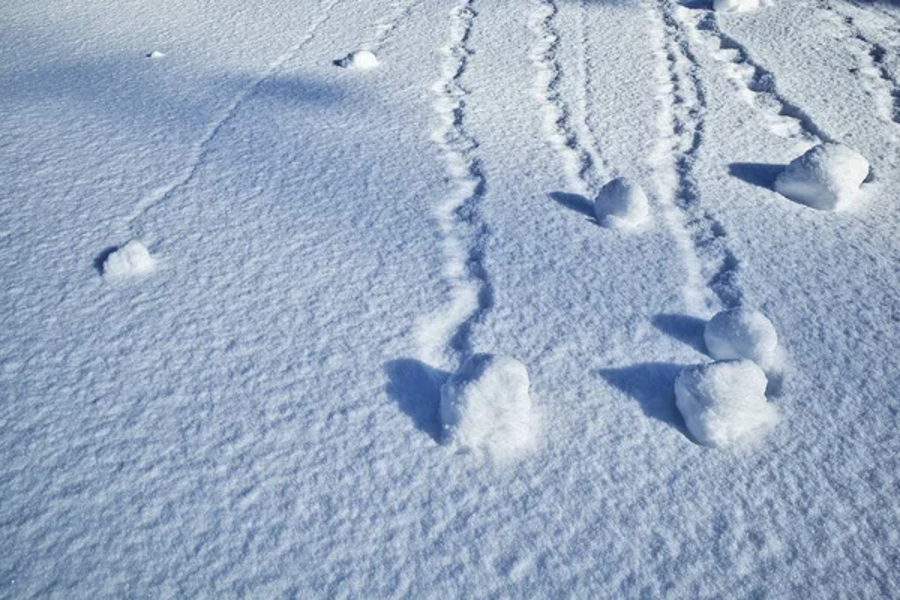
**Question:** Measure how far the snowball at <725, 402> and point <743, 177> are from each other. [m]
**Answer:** approx. 0.68 m

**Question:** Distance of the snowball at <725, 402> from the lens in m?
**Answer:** approx. 1.00 m

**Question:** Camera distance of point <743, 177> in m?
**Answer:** approx. 1.49 m

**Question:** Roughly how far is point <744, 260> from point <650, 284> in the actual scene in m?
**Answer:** approx. 0.20 m

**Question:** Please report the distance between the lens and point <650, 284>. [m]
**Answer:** approx. 1.26 m

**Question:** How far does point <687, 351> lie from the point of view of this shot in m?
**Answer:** approx. 1.14 m

